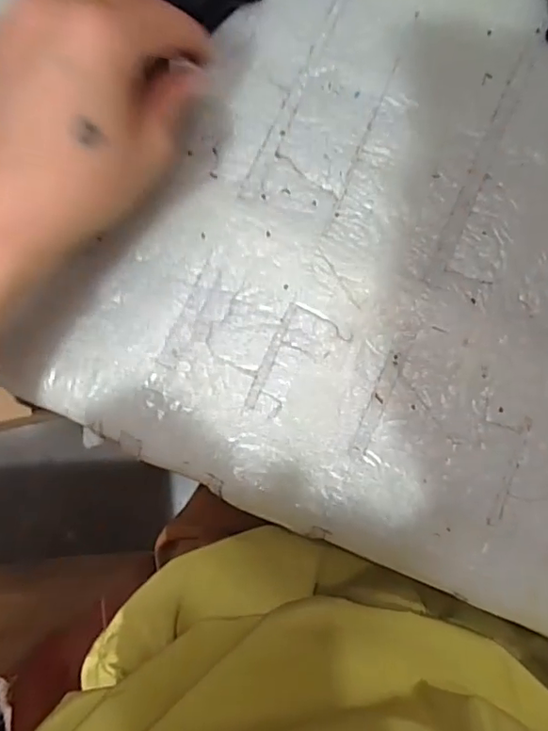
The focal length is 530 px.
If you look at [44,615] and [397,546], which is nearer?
[397,546]

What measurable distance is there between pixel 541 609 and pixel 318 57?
1.058 ft

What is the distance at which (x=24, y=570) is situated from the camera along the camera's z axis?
3.686 feet

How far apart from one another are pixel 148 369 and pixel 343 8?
23.1 centimetres

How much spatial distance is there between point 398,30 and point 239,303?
7.08 inches

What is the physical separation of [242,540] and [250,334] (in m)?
0.154

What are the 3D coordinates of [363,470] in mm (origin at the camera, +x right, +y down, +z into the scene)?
(48, 55, 279)

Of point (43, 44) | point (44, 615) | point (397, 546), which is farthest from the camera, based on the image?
point (44, 615)

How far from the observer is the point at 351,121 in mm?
287

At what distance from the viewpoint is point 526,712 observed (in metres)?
0.268

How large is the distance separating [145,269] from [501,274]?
0.193m

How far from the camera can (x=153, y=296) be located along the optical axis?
0.292 metres

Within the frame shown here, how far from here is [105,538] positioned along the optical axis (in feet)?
3.752

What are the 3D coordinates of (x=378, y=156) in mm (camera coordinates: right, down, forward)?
(58, -116, 286)

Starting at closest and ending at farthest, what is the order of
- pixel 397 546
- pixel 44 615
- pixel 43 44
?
pixel 43 44
pixel 397 546
pixel 44 615

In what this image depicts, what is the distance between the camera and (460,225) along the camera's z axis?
0.922 ft

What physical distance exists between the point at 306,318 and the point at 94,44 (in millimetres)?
155

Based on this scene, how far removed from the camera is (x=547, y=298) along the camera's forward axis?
275 mm

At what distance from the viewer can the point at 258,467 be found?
0.283m

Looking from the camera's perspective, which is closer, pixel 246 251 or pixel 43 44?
pixel 43 44

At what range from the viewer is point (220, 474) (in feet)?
0.940

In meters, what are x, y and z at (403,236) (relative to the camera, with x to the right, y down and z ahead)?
(0.071, -0.071, 0.283)

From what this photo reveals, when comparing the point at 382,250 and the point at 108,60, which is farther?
the point at 382,250
